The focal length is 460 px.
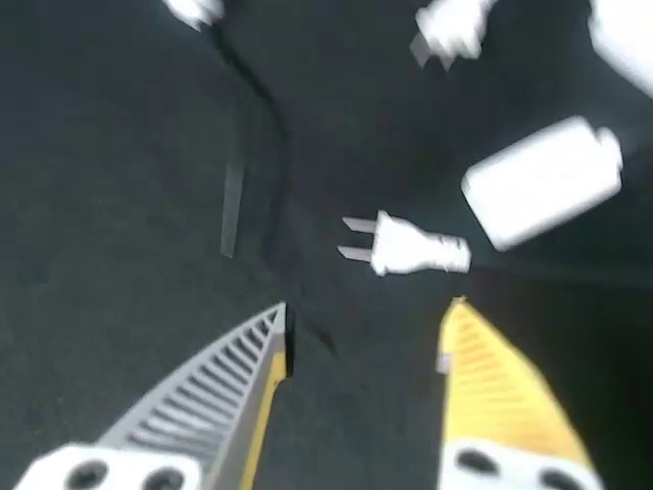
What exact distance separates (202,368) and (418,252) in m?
0.125

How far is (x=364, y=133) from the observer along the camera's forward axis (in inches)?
8.32

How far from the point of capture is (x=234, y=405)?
3.48 inches

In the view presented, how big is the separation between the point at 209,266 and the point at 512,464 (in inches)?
6.77

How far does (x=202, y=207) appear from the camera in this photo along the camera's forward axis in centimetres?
22.6

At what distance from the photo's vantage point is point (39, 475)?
0.222 feet

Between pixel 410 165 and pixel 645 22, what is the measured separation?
4.04 inches

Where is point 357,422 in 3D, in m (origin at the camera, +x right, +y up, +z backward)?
(0.018, -0.079, -0.201)

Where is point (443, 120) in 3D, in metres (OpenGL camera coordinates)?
(0.056, 0.052, -0.204)

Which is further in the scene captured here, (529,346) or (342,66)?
(342,66)

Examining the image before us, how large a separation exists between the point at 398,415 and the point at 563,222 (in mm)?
105

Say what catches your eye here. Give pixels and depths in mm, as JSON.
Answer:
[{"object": "loose white two-prong plug", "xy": [414, 247], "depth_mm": 201}]

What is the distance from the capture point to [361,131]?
212mm

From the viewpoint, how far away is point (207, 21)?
236 mm

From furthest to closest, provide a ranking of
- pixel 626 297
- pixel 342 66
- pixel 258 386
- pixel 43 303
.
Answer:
pixel 43 303 > pixel 342 66 > pixel 626 297 > pixel 258 386

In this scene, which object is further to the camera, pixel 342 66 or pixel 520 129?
pixel 342 66

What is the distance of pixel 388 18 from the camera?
0.704ft

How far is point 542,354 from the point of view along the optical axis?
0.613ft
